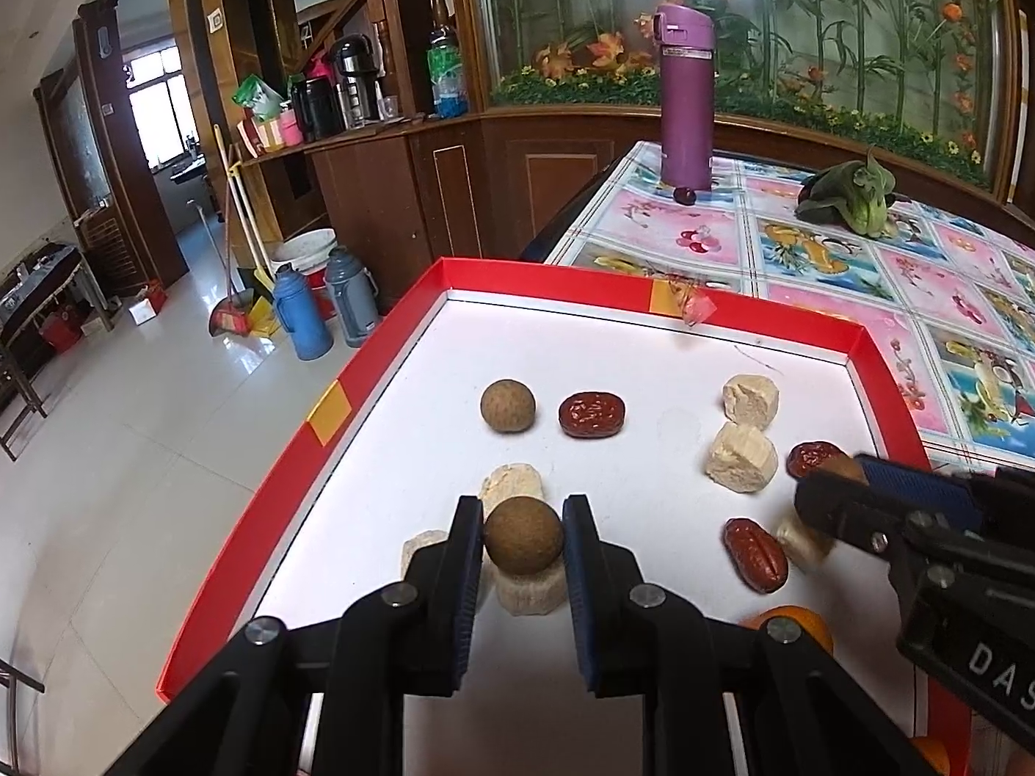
If a scanner moves across this frame right to left, which of the round brown longan or the purple flask gets scanned earlier?
=> the purple flask
Suppose the robot wants the small dark fruit located at (x=685, y=194) to leave its view as fast as possible. Should it rotate the camera left or right?
=> left
Moving sideways at a steady speed, the small dark fruit located at (x=685, y=194) would exit the picture slowest by heading which way, left or right?
=> left
If the arm slides the purple flask to the right in the image, does that move it away from or toward the round brown longan?
=> away from
If the camera focused exactly on the small dark fruit located at (x=685, y=194), would the red date be blurred because it lies behind the focus or in front of the focus?
=> in front of the focus
Of the round brown longan and the purple flask, is the round brown longan the one that isn't nearer the camera?
=> no
